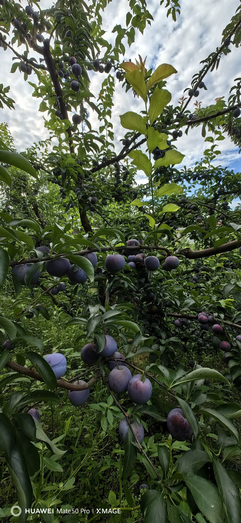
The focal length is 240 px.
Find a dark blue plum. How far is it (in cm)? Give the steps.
Position in the image: (178, 425)
Edge pixels: (172, 409), (184, 440)
Size in pixels = √((184 − 172)² + (440 − 409)²) = 33 px
Physical size ≈ 5.7 cm
Distance = focal length × physical size / size in pixels = 240 × 5.7 / 33 = 41.5 cm
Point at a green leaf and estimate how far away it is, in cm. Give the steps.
Position in the image: (201, 376)
Edge pixels: (172, 384), (224, 376)
Size in pixels = √((224 − 172)² + (384 − 376)²) = 53 px
Physical size ≈ 8.0 cm
Distance = focal length × physical size / size in pixels = 240 × 8.0 / 53 = 36.2 cm
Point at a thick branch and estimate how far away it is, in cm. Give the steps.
Position in the image: (59, 381)
Edge pixels: (5, 365), (94, 384)
Size in pixels = √((94 − 5)² + (384 − 365)²) = 91 px
Physical size ≈ 14.7 cm
Distance = focal length × physical size / size in pixels = 240 × 14.7 / 91 = 38.8 cm
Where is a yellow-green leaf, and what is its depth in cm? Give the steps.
Position in the image: (158, 103)
Edge pixels: (149, 124), (165, 89)
Size in pixels = √((165 − 149)² + (124 − 89)²) = 38 px
Physical size ≈ 6.0 cm
Distance = focal length × physical size / size in pixels = 240 × 6.0 / 38 = 37.9 cm
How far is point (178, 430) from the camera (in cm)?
40.9
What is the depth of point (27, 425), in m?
0.325
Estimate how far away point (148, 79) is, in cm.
36.1
